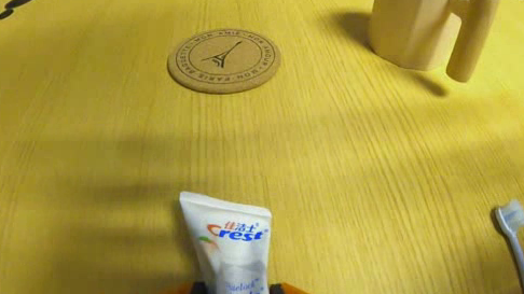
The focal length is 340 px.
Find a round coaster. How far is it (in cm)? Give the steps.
Position in the image: (225, 60)
Edges: (168, 61), (278, 61)
Size in pixels = 278 − 168 = 110 px
Physical size ≈ 9.2 cm
Distance from the camera = focal length × physical size / size in pixels = 340 × 9.2 / 110 = 28.4 cm
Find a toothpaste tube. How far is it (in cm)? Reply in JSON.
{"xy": [230, 227], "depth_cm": 14.5}
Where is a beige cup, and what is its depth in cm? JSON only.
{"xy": [431, 4], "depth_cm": 21.9}
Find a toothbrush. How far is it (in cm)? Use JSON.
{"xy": [508, 214], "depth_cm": 15.8}
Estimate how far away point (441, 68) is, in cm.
26.9
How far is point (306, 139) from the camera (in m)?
0.220
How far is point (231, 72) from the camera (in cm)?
26.7
